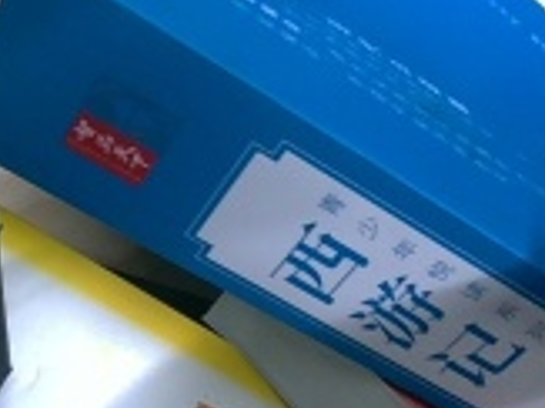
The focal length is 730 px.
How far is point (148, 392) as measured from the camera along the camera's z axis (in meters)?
0.109

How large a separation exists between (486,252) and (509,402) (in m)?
0.028

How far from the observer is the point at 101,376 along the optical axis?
4.16 inches

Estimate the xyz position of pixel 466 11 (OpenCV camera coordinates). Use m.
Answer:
(0.047, -0.046, 0.177)

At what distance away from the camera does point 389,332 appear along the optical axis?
0.106 meters

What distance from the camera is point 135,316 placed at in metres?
0.111

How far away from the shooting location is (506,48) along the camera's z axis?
7.08 inches

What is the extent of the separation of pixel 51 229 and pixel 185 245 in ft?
0.252

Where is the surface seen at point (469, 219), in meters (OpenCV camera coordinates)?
(0.026, 0.002, 0.096)

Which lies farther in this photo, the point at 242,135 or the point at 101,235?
the point at 101,235

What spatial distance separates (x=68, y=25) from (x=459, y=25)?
4.55 inches

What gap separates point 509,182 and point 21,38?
0.075m

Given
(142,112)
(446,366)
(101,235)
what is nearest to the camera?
(142,112)

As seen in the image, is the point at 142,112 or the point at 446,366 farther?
the point at 446,366

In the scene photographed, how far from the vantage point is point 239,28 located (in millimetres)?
95

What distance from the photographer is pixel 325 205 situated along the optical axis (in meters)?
0.095

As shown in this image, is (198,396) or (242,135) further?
(198,396)

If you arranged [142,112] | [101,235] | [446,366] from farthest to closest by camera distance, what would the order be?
[101,235], [446,366], [142,112]

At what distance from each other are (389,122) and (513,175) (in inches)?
1.11

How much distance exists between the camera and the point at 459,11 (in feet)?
0.577

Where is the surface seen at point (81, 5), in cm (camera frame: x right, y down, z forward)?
(-2.2, -2.3, 8.1)

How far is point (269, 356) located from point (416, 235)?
0.116 feet

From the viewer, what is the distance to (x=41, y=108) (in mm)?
88
